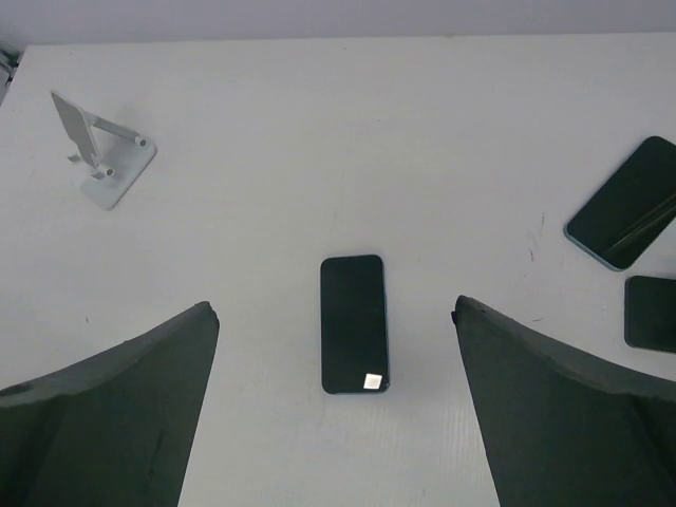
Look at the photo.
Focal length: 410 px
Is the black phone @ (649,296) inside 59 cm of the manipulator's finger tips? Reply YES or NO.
YES
